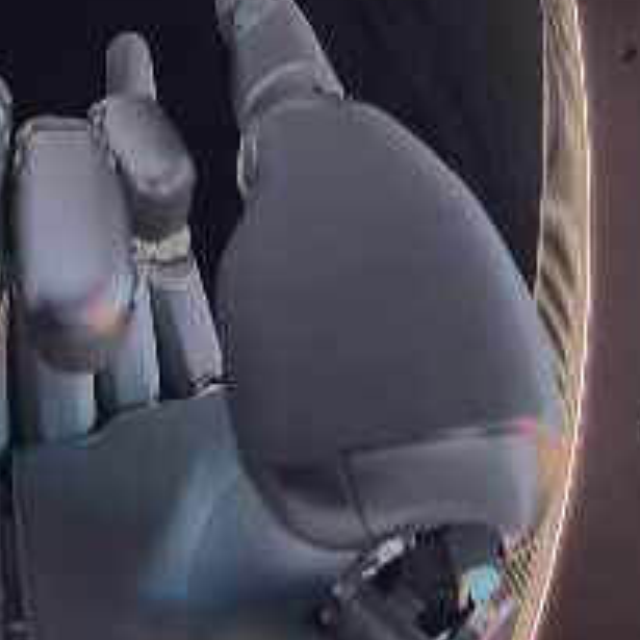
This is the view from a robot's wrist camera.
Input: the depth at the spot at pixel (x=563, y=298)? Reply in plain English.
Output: I'd estimate 1.56m.
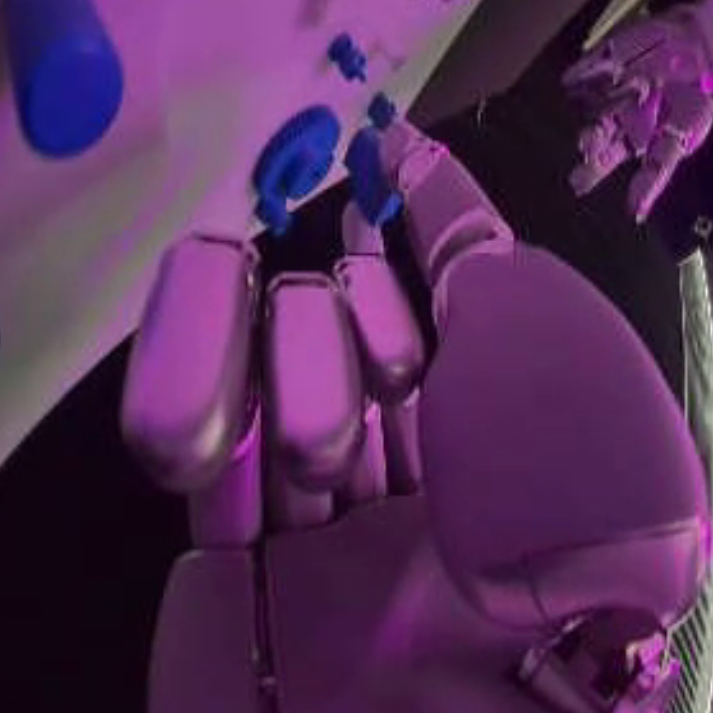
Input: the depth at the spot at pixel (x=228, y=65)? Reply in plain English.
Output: I'd estimate 0.11m.
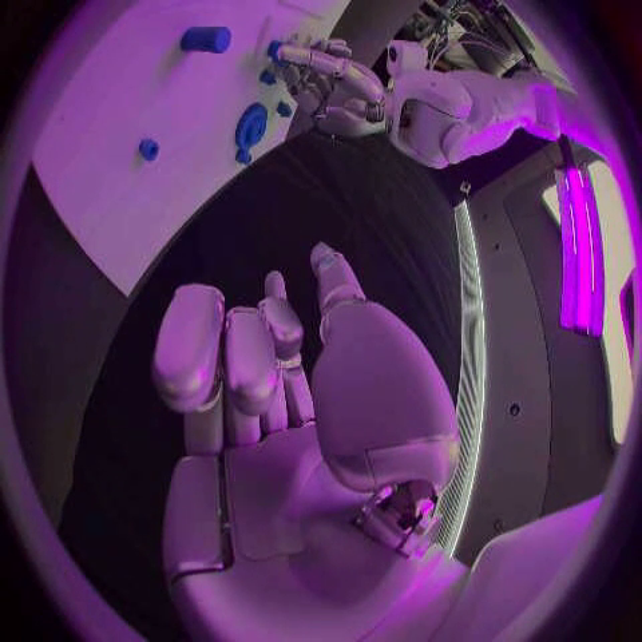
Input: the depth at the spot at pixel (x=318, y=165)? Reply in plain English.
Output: I'd estimate 0.83m.
